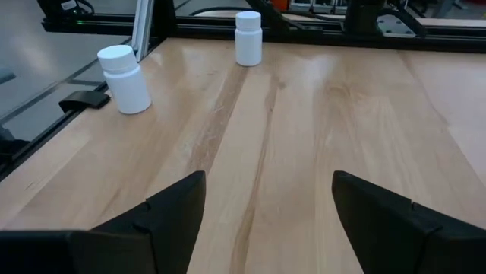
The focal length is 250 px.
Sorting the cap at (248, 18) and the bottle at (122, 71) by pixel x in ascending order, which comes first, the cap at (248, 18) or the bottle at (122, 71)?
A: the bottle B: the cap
A
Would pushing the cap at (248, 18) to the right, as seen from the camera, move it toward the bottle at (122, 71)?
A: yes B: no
B
